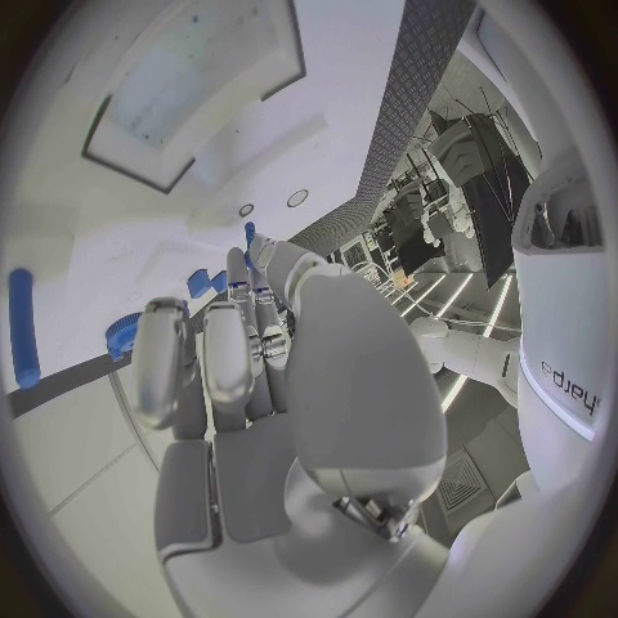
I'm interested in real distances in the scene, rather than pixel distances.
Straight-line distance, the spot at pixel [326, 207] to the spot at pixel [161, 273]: 19cm.
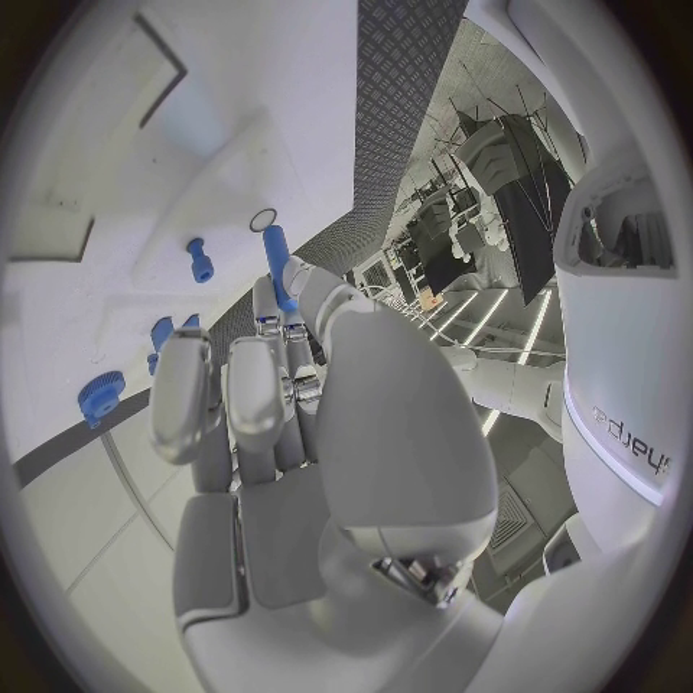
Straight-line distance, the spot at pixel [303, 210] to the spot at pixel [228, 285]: 10cm.
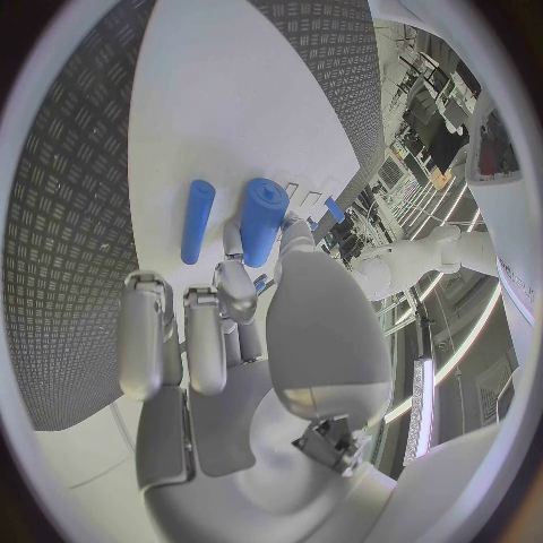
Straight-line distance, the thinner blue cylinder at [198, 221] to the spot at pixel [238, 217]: 6cm.
